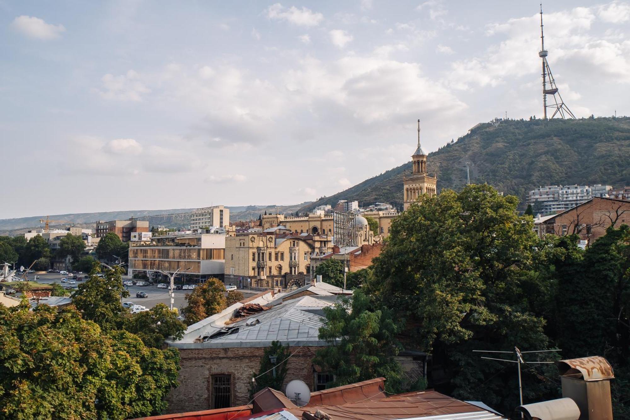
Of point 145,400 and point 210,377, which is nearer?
point 145,400

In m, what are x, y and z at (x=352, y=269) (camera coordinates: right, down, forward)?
(4.44, 7.11, 56.38)

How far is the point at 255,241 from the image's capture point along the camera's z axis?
75312 mm

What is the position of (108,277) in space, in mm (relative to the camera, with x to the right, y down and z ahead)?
(-8432, 2766, 19172)

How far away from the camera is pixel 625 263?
19062 millimetres

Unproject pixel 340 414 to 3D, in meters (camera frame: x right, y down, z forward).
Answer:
(0.65, 5.15, 11.83)

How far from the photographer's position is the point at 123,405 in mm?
13594

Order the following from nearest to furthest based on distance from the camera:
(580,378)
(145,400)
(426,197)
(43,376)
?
1. (580,378)
2. (43,376)
3. (145,400)
4. (426,197)

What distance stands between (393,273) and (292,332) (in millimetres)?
5682

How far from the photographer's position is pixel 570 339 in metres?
19.2

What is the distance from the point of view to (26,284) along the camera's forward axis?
164ft

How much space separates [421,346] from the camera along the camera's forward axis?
18984 mm

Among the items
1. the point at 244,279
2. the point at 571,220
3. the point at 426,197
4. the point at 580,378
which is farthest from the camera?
the point at 244,279

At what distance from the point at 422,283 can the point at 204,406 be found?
10.2 m

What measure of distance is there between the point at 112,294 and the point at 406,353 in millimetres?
12135

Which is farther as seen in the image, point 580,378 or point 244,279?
point 244,279

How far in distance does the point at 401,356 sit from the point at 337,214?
1794 inches

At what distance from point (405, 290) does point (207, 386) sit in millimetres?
9627

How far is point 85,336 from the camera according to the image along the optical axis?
1308 centimetres

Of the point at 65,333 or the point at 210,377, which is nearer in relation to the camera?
the point at 65,333

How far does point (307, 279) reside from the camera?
221 feet

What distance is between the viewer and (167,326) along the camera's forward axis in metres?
18.5

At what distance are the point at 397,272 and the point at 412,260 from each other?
4.11ft
